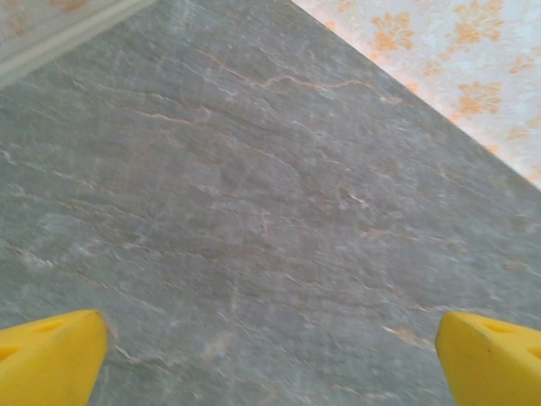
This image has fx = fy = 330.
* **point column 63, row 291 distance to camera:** 21.0cm.
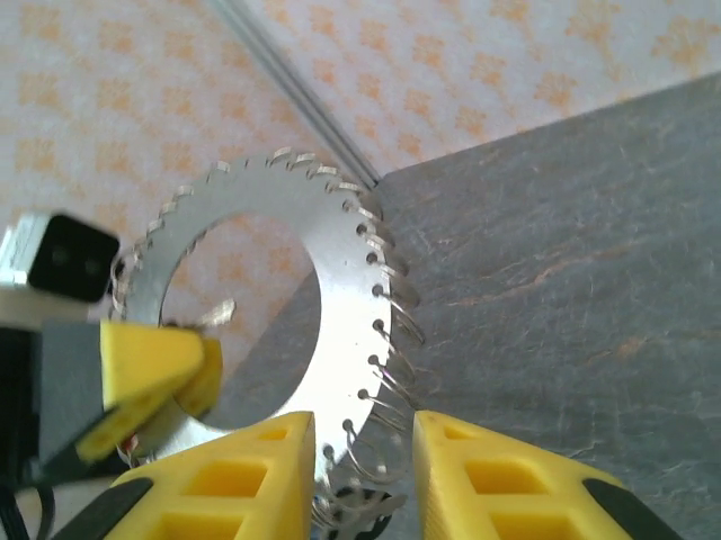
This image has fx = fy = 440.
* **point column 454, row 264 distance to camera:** 50.8cm.
